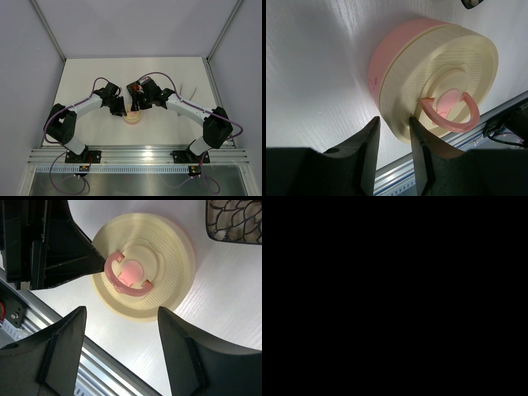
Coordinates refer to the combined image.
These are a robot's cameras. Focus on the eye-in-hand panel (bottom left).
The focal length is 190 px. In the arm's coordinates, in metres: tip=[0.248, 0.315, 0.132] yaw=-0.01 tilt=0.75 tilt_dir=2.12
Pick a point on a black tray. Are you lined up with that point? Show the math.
Black tray: pixel (219, 225)
Where the gripper would land if lowered vertically: (143, 293)
Offset right in the picture ≈ 0.061 m
Offset up in the picture ≈ 0.066 m
Picture right, in the arm's axes = (cos(yaw), sin(yaw)) = (cos(-0.01), sin(-0.01)) = (1.000, -0.010)
Picture up, in the arm's axes = (-sin(yaw), cos(yaw)) = (0.010, 1.000)
Move = offset right · picture right + offset up · picture up = 0.061 · (1.000, -0.010) + 0.066 · (0.010, 1.000) = (0.062, 0.065) m
Goal = tip + move = (0.248, 0.315) + (0.062, 0.065) = (0.310, 0.380) m
Length of the move = √(0.062² + 0.065²) = 0.090 m
Lined up (within 0.02 m)? 0.090 ≥ 0.02, so no
